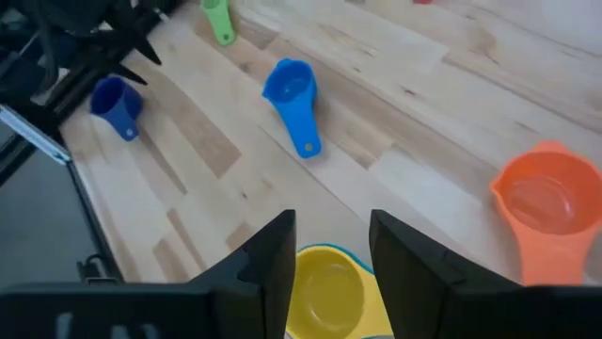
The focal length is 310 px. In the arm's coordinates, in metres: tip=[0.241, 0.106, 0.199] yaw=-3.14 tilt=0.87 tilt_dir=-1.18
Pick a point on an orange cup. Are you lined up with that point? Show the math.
Orange cup: pixel (546, 187)
Going straight down, the gripper lands at: (409, 277)
Gap right in the image ≈ 0.124 m
Gap up in the image ≈ 0.068 m
Image right, in the arm's axes = (cos(yaw), sin(yaw)) = (cos(-3.14), sin(-3.14)) = (-1.000, -0.002)
Image up, in the arm's axes = (-sin(yaw), cos(yaw)) = (0.002, -1.000)
Move = gap right × image right + gap up × image up = 0.124 × (-1.000, -0.002) + 0.068 × (0.002, -1.000) = (-0.124, -0.068) m
New position = tip + move = (0.241, 0.106) + (-0.124, -0.068) = (0.117, 0.038) m
Distance to move = √((-0.124)² + (-0.068)²) = 0.141 m
Lined up (within 0.02 m)? 0.141 ≥ 0.02, so no
